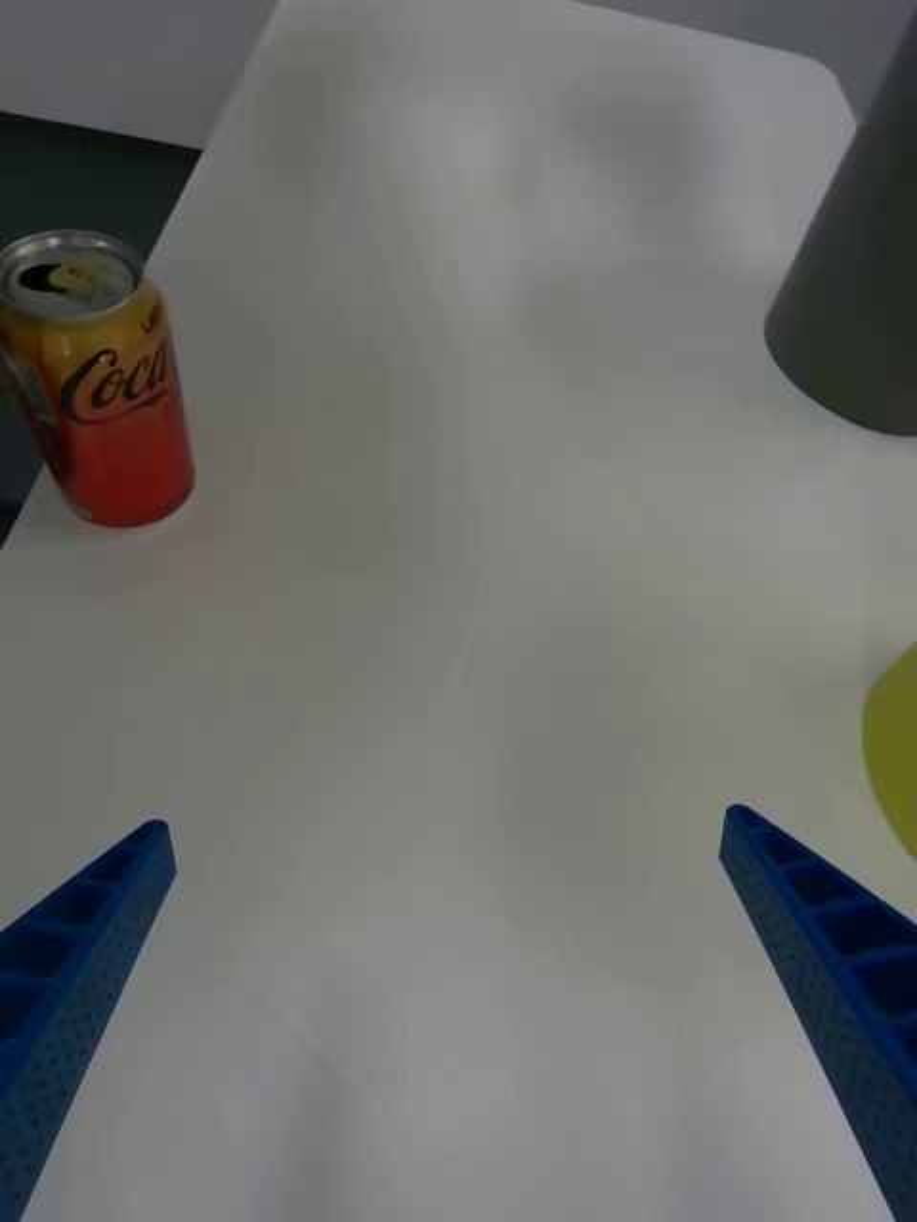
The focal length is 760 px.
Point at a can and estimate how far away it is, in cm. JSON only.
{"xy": [94, 384], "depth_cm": 29.7}
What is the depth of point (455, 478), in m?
0.434
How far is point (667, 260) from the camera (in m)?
0.603
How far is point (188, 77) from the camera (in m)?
1.796
